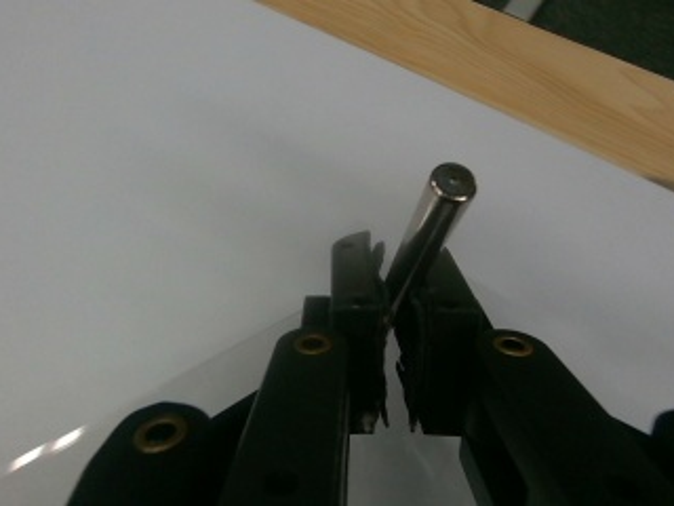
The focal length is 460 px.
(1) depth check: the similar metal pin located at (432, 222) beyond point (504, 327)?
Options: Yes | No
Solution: No
